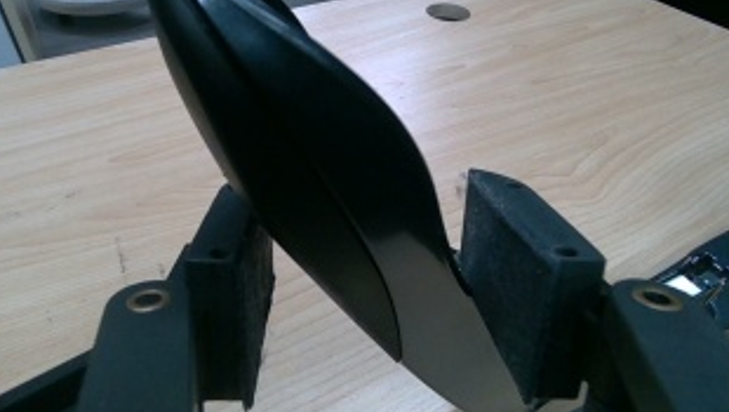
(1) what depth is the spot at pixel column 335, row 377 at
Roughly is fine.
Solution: 26 centimeters
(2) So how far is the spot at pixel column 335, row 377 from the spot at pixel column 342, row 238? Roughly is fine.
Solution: 20 centimeters
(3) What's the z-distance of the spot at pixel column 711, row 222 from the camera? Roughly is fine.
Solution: 36 centimeters
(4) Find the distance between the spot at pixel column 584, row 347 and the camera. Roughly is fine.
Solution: 8 centimeters
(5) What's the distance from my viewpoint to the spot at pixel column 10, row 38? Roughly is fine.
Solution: 116 centimeters
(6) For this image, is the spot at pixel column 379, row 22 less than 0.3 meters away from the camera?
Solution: No
